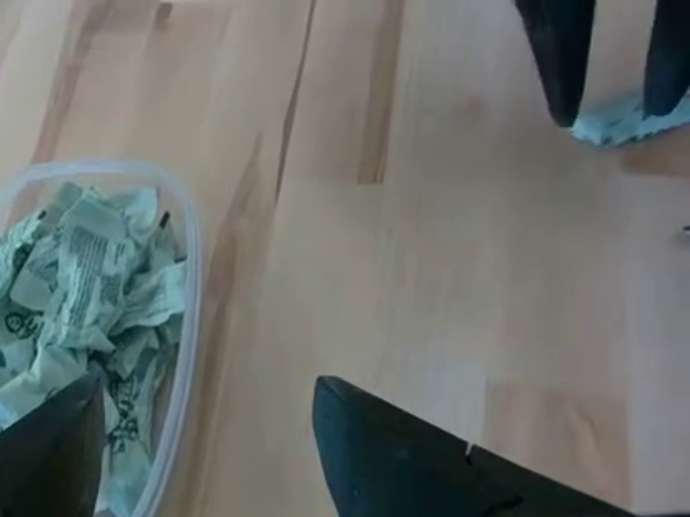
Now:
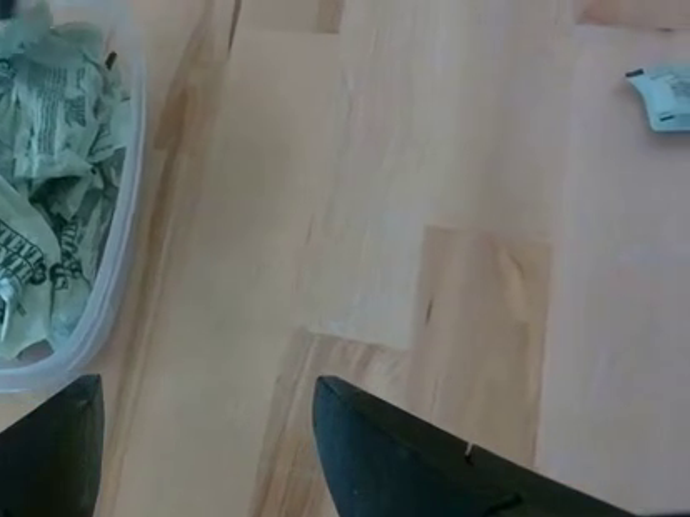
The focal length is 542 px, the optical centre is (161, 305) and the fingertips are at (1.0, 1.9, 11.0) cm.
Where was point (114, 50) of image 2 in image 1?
[166, 210]
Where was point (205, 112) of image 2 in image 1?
[255, 259]
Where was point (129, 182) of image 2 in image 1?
[187, 343]
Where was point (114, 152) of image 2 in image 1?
[169, 316]
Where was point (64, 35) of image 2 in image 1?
[112, 205]
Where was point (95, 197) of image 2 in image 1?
[151, 355]
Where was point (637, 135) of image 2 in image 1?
out of view
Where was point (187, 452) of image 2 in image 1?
out of view
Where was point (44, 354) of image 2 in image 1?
out of view
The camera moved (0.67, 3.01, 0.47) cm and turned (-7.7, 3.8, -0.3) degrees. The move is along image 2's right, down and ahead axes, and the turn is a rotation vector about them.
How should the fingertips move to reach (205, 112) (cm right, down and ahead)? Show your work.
Same point in image 1: (255, 259)
Lens distortion: small
Corrected for the turn = (255, 259) rotated by (7.7, -3.8, 0.3) degrees = (220, 186)
Parallax in y = 186 - 112 = 74 px
Pixels from centre = 186 - 305 = -119 px
Depth = (focal length × move down - pixels from centre × move ahead) / parallax = (542 × 3.01 - (-119) × 0.47) / 74 = (1631.42 - (-55.93)) / 74 = 1687.35 / 74 = 22.8 cm
Right of the camera = (x - centre x) × depth / focal length = (205 - 161) × 22.8 / 542 = 1.9 cm
Down from the camera = (y - centre y) × depth / focal length = (112 - 305) × 22.8 / 542 = -8.1 cm
Offset = (right, down, depth) - fingertips = (1.9, -8.1, 22.8) - (1.0, 1.9, 11.0) = (0.9, -10.0, 11.8) cm
Between the fingers? no
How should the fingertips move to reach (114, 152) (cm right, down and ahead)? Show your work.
Same point in image 1: (169, 316)
Lens distortion: small
Corrected for the turn = (169, 316) rotated by (7.7, -3.8, 0.3) degrees = (133, 243)
Parallax in y = 243 - 152 = 91 px
Pixels from centre = 243 - 305 = -62 px
Depth = (focal length × move down - pixels from centre × move ahead) / parallax = (542 × 3.01 - (-62) × 0.47) / 91 = (1631.42 - (-29.14)) / 91 = 1660.56 / 91 = 18.2 cm
Right of the camera = (x - centre x) × depth / focal length = (114 - 161) × 18.2 / 542 = -1.6 cm
Down from the camera = (y - centre y) × depth / focal length = (152 - 305) × 18.2 / 542 = -5.1 cm
Offset = (right, down, depth) - fingertips = (-1.6, -5.1, 18.2) - (1.0, 1.9, 11.0) = (-2.6, -7.0, 7.2) cm
Between the fingers? no
